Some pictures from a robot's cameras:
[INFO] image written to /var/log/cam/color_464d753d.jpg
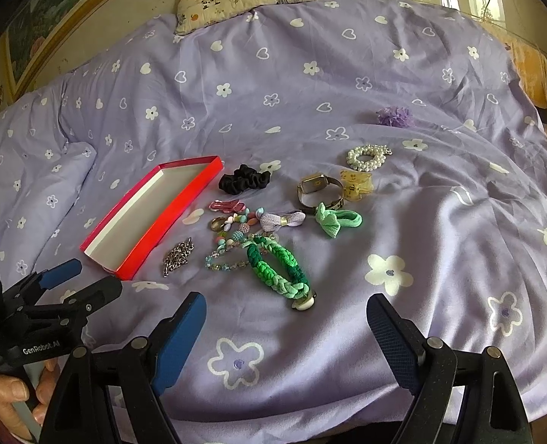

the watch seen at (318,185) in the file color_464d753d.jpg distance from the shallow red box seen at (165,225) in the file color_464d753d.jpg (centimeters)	23.2
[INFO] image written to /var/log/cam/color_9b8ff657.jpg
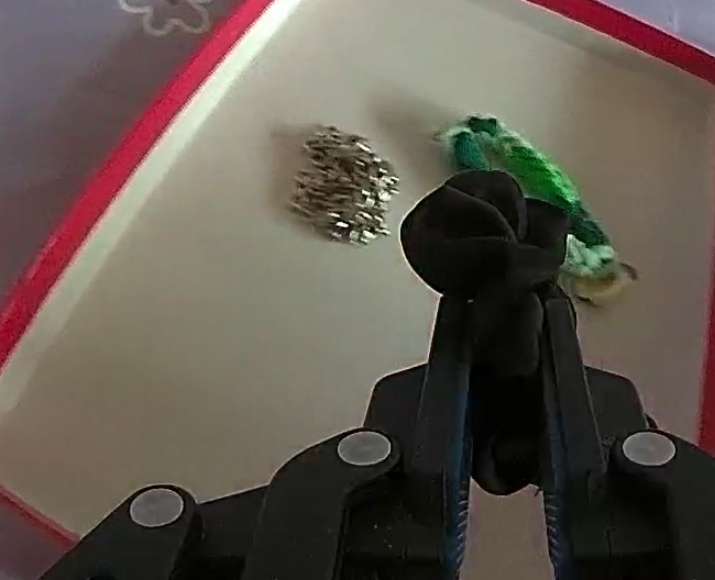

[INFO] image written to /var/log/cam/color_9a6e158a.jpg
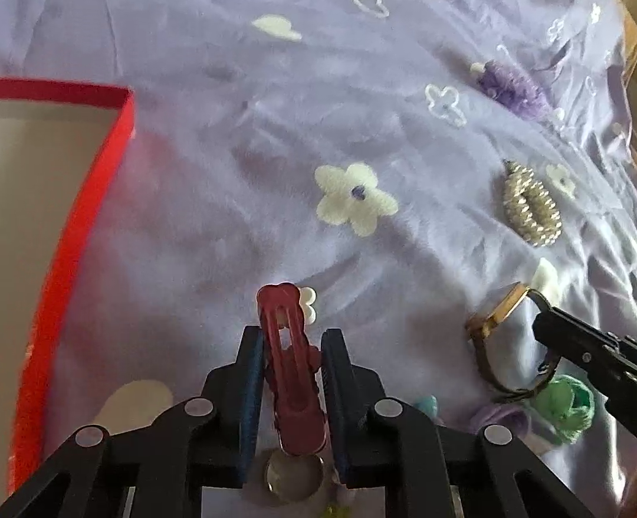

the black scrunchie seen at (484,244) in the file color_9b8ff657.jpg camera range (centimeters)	11.2
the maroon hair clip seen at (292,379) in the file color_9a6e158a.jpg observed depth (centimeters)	11.0
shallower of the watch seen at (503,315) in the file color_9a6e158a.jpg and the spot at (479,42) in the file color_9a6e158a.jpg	watch seen at (503,315) in the file color_9a6e158a.jpg
